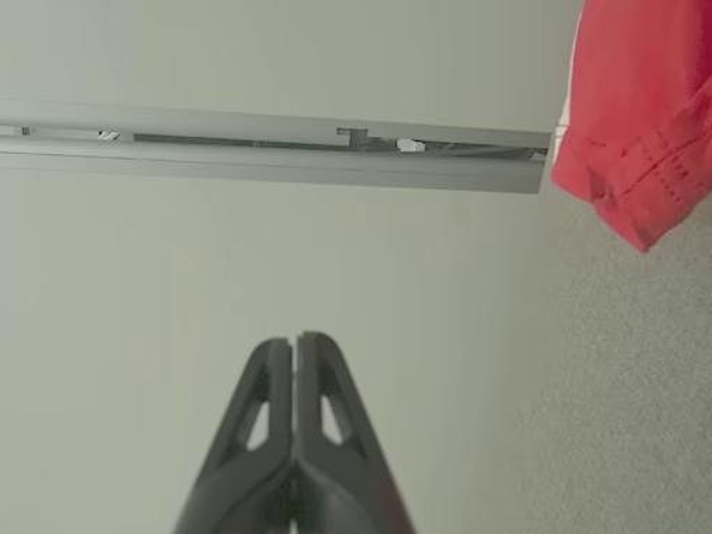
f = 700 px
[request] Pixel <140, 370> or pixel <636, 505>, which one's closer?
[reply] Pixel <636, 505>.
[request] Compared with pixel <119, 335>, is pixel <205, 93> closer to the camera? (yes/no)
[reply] Yes.
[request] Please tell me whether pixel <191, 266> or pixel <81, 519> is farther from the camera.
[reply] Pixel <81, 519>.
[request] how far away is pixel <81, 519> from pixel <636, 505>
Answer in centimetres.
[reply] 79.5 cm.
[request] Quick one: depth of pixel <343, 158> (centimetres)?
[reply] 70.7 cm.
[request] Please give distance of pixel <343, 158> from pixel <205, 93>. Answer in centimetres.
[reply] 15.0 cm.
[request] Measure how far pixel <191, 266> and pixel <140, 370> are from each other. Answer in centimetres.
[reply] 15.3 cm.
